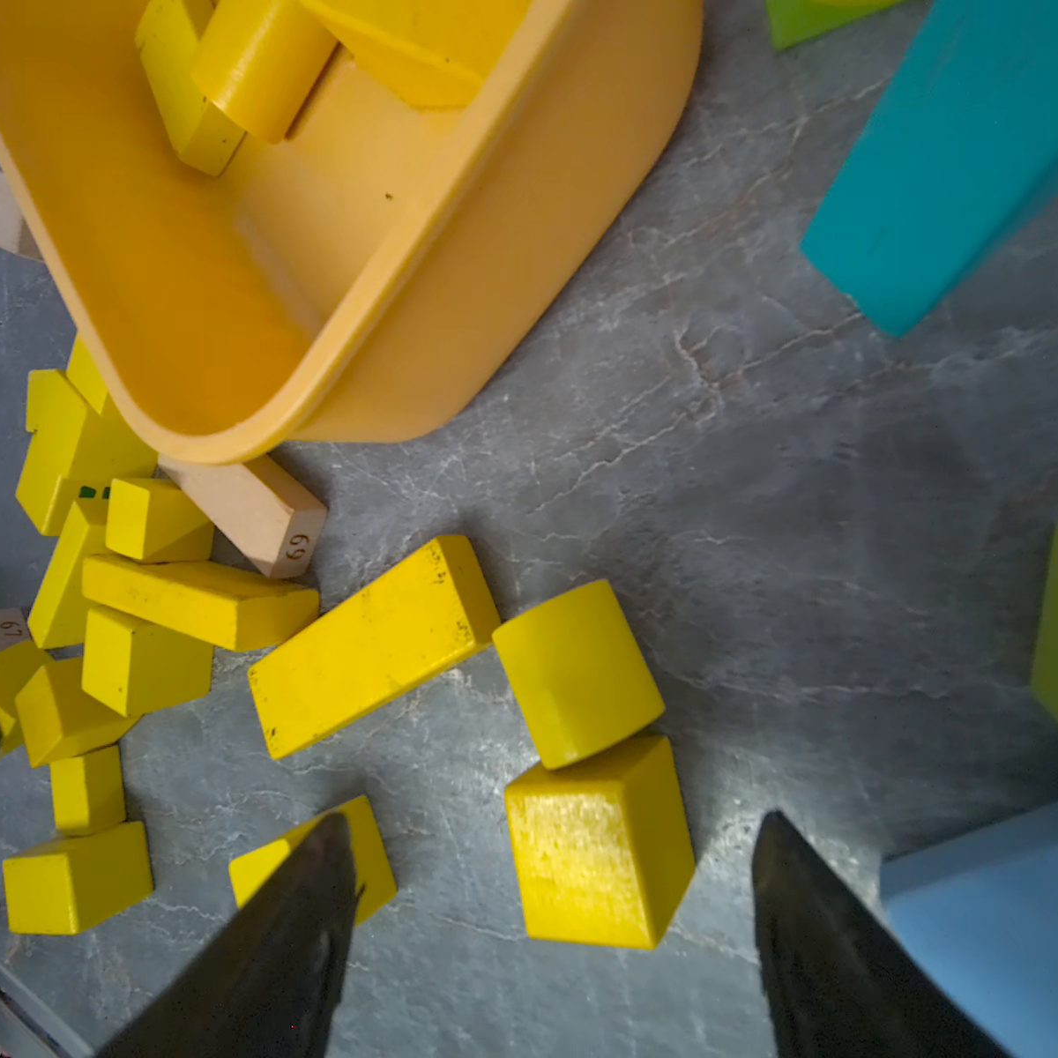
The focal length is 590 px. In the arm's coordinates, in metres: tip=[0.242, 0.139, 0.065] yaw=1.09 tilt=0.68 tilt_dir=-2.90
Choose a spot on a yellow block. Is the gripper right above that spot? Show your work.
Yellow block: at (598, 843)
Where the gripper would land: (612, 791)
Gap right in the picture ≈ -0.003 m
Gap up in the picture ≈ -0.009 m
Picture right, in the arm's axes = (cos(yaw), sin(yaw)) = (cos(1.09), sin(1.09)) = (0.462, 0.887)
Picture up, in the arm's axes = (-sin(yaw), cos(yaw)) = (-0.887, 0.462)
Move = gap right * picture right + gap up * picture up = -0.003 * (0.462, 0.887) + (-0.009) * (-0.887, 0.462) = (0.007, -0.007) m
Goal = tip + move = (0.242, 0.139) + (0.007, -0.007) = (0.249, 0.132) m
Length of the move = sqrt(0.007^2 + (-0.007)^2) = 0.010 m
Lined up (within 0.02 m)? 0.010 < 0.02, so yes
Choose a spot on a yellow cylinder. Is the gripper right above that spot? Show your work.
Yellow cylinder: at (576, 681)
Where the gripper would land: (612, 791)
Gap right in the picture ≈ -0.009 m
Gap up in the picture ≈ 0.019 m
Picture right, in the arm's axes = (cos(yaw), sin(yaw)) = (cos(1.09), sin(1.09)) = (0.462, 0.887)
Picture up, in the arm's axes = (-sin(yaw), cos(yaw)) = (-0.887, 0.462)
Move = gap right * picture right + gap up * picture up = -0.009 * (0.462, 0.887) + 0.019 * (-0.887, 0.462) = (-0.021, 0.001) m
Goal = tip + move = (0.242, 0.139) + (-0.021, 0.001) = (0.221, 0.140) m
Length of the move = sqrt((-0.021)^2 + 0.001^2) = 0.021 m
Lined up (within 0.02 m)? 0.021 >= 0.02, so no
